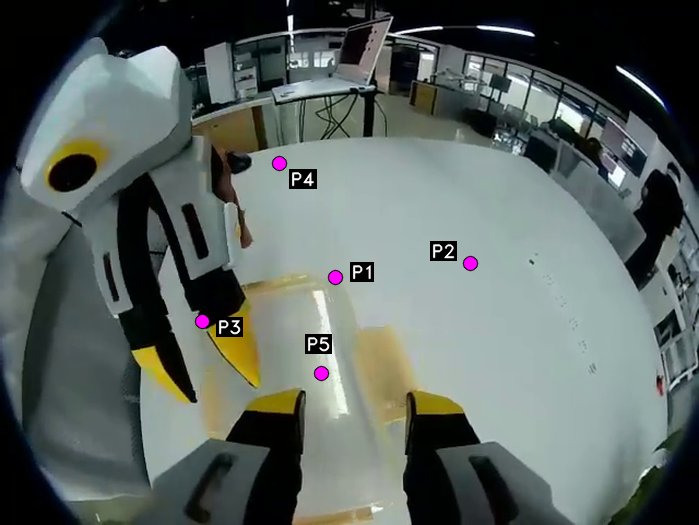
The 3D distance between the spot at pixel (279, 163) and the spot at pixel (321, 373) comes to 45 cm.
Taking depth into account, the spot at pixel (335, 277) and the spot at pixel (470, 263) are 19 cm apart.
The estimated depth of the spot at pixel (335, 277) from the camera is 27 cm.
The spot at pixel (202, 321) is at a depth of 10 cm.
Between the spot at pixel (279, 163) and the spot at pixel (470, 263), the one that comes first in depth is the spot at pixel (470, 263).
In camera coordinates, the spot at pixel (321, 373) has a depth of 20 cm.
